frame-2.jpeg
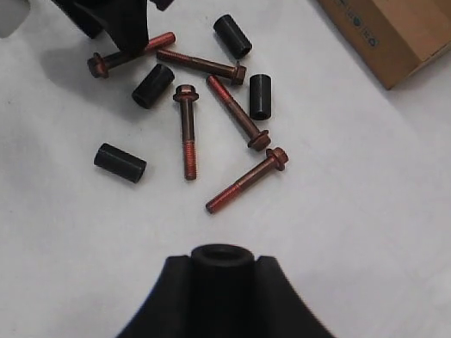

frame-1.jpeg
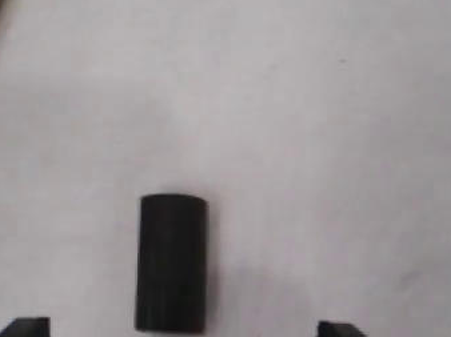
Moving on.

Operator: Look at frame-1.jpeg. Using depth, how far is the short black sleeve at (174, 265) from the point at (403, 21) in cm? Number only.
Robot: 8.2
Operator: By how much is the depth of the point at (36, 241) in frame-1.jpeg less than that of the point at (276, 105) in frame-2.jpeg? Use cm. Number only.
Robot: 18.5
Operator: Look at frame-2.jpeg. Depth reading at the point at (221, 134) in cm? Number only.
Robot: 33.7
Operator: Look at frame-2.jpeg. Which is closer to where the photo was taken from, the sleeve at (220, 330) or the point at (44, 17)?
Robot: sleeve at (220, 330)
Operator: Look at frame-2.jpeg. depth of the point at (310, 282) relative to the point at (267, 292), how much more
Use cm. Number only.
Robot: 22.4
